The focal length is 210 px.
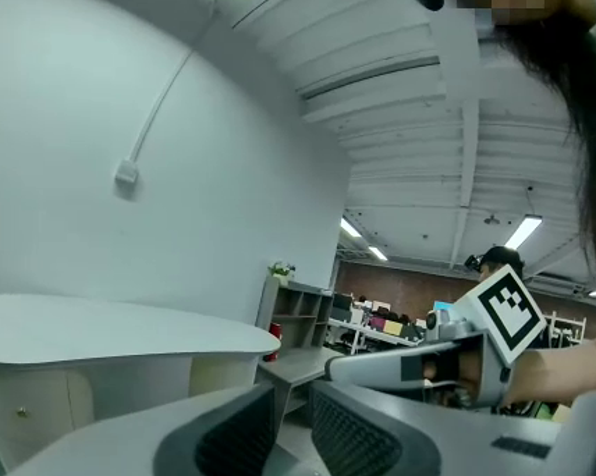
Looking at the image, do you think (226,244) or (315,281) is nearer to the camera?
(226,244)

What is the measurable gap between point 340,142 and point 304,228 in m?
1.05

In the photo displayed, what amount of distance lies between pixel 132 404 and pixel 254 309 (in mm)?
1006

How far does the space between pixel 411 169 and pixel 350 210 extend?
1.37 metres

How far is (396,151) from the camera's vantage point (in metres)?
2.00

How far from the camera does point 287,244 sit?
5.298ft

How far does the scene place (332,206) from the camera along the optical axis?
2054mm

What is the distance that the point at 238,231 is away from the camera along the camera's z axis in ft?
4.20

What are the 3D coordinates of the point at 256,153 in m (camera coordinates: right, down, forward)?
(-0.263, -0.559, 1.354)

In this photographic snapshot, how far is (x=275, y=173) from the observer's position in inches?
58.41

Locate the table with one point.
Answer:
(93,331)

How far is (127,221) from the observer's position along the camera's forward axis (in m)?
0.81

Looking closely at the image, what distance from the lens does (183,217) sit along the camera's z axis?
1.02 meters

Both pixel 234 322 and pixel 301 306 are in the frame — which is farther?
pixel 301 306

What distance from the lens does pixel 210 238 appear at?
113.8 cm

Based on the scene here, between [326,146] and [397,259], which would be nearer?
[326,146]

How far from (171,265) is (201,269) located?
169mm

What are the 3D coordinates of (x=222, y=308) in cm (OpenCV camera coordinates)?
(-47.2, 42.7, 119.7)
